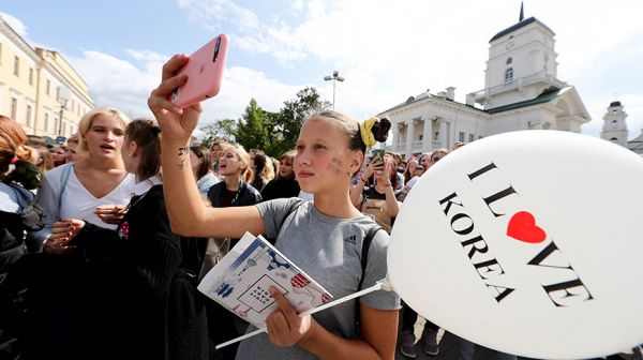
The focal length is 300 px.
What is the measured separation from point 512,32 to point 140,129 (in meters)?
52.6

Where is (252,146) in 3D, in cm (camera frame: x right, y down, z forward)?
(-680, -332, 2995)

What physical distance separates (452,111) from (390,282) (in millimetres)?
41144

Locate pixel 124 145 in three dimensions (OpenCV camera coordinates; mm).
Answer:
(-1240, -220, 1919)

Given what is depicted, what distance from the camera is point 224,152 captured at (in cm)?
407

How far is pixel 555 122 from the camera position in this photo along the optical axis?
3738cm

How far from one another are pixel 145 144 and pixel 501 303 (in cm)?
194

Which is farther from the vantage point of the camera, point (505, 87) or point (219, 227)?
point (505, 87)

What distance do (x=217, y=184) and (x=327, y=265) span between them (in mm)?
3223

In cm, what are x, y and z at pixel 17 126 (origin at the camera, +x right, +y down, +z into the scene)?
(-195, -34, 195)

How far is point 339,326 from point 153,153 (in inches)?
56.8

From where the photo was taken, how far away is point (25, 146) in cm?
204

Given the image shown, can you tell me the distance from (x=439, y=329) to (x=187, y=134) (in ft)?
13.0

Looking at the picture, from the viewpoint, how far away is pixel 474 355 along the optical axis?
301cm

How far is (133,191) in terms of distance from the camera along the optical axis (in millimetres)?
1867

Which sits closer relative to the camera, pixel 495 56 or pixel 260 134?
pixel 260 134

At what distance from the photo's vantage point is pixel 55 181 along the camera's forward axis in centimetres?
198

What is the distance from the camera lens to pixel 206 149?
3.75 m

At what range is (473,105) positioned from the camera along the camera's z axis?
4275 centimetres

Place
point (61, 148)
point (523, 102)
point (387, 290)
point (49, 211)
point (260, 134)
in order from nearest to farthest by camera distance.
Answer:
1. point (387, 290)
2. point (49, 211)
3. point (61, 148)
4. point (260, 134)
5. point (523, 102)

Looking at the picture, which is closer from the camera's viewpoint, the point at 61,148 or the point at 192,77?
the point at 192,77

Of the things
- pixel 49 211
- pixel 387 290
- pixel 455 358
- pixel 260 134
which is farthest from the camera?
pixel 260 134

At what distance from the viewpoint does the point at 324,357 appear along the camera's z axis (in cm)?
109
